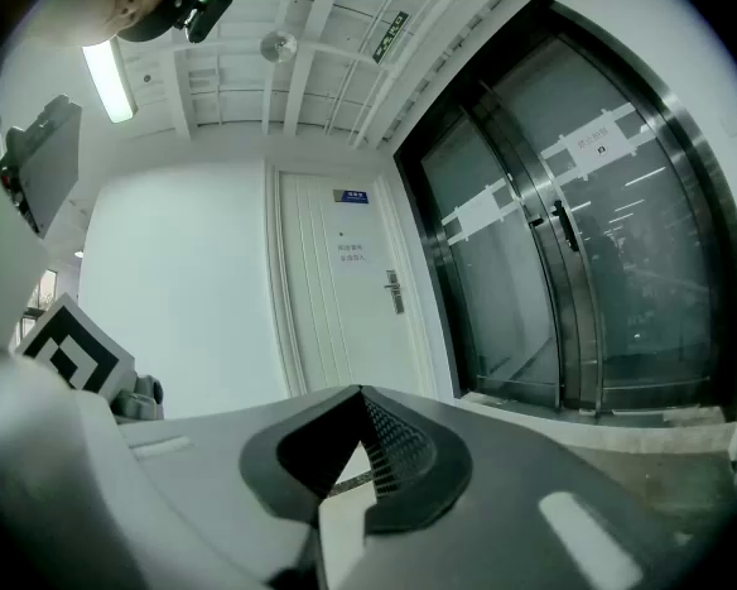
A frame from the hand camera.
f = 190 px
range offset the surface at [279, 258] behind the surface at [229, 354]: 21.3 cm
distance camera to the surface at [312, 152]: 133.0 cm
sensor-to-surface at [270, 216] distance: 109.4 cm
